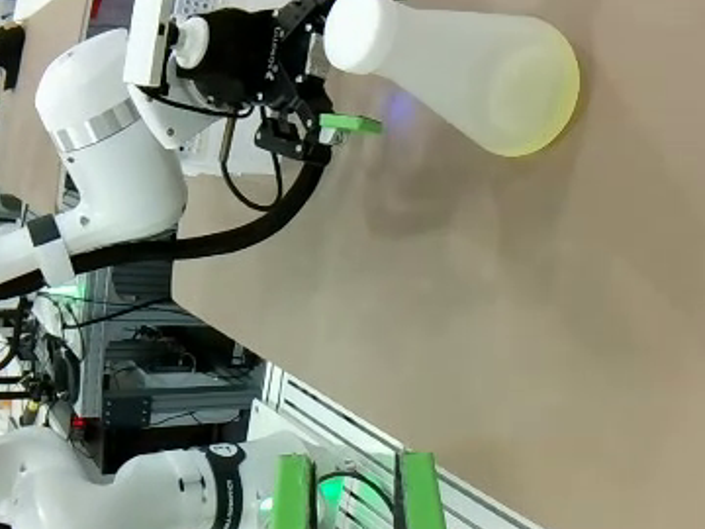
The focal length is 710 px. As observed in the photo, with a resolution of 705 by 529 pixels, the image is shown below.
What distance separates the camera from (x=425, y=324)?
1.898 feet

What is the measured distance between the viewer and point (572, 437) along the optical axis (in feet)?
1.50

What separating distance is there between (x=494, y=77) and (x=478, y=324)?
19.1cm

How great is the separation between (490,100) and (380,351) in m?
0.26

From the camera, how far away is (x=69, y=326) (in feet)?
5.57

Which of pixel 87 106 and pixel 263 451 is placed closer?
pixel 87 106

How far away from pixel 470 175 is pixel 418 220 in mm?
66

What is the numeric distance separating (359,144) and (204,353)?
1.77 meters

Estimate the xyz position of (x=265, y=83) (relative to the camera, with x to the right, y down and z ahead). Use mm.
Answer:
(-63, -135, 512)

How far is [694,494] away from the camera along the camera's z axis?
381 millimetres

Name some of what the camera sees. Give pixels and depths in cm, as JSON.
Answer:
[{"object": "flask", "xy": [461, 63], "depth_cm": 41.6}]

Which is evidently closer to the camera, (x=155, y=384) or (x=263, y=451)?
(x=263, y=451)

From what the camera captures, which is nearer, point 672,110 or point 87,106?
point 672,110

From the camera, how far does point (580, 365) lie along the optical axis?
0.46 m

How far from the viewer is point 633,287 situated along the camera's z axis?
430 mm

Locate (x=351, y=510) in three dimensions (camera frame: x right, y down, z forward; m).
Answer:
(0.000, 0.301, 0.838)

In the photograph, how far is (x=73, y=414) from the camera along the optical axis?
1777mm

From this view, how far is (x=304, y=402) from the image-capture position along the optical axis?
905mm
